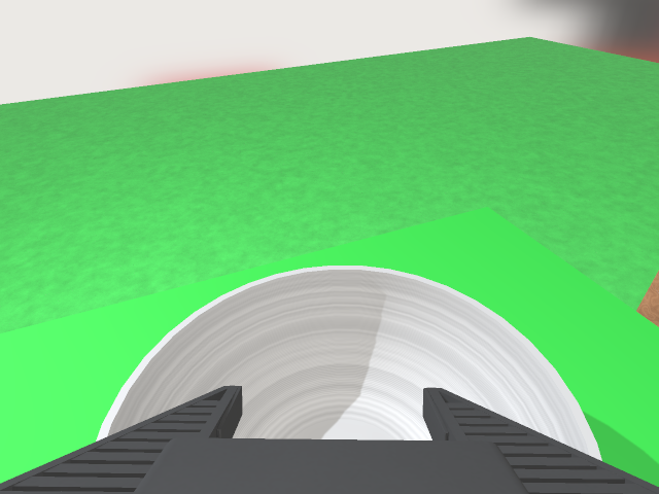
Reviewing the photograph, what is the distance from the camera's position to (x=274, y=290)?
18.6cm

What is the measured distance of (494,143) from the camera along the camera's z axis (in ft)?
8.51

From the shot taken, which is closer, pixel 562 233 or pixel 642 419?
pixel 642 419

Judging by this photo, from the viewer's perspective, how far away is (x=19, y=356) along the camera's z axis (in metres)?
0.23

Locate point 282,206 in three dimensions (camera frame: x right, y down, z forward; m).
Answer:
(-0.232, -0.202, 2.058)

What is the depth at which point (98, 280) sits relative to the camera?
1640mm

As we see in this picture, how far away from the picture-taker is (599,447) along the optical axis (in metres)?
0.17

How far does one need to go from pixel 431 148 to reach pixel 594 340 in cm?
248.5

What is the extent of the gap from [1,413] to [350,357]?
16.8 cm

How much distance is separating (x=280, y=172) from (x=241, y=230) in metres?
0.60

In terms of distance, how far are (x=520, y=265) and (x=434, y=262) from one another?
0.06 m

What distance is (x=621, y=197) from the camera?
6.603 ft

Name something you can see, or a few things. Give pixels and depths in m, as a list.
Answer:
- bowl (349, 360): 0.196 m

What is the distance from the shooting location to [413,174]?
228.9 cm

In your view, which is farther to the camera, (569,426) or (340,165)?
(340,165)

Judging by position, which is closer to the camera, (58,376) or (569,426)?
(569,426)

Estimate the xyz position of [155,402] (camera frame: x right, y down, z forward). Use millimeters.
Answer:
(-63, 57, 152)

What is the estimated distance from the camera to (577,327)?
0.23 meters
